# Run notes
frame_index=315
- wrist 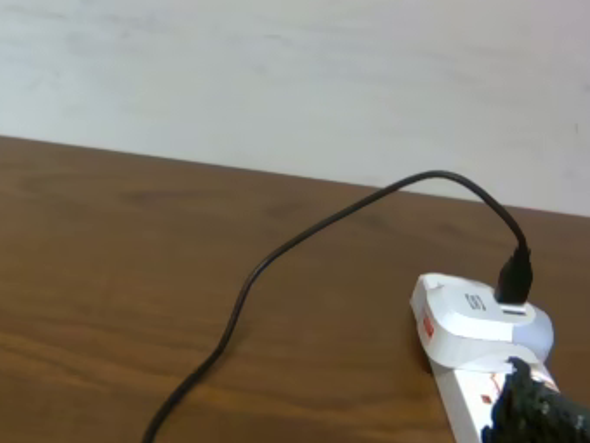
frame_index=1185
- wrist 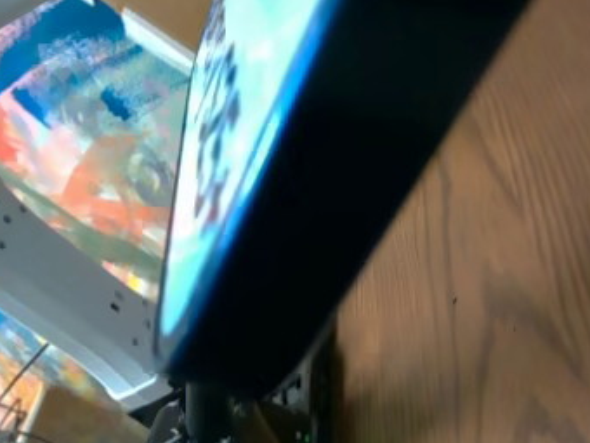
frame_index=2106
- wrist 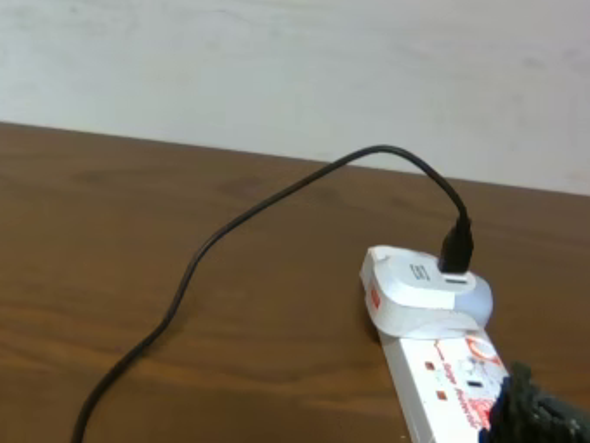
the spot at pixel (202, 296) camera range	39 centimetres
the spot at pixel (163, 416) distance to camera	29 centimetres
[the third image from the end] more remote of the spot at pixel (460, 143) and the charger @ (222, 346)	the spot at pixel (460, 143)
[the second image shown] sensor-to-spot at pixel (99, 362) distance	37 centimetres
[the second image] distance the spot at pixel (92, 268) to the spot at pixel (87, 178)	71 centimetres
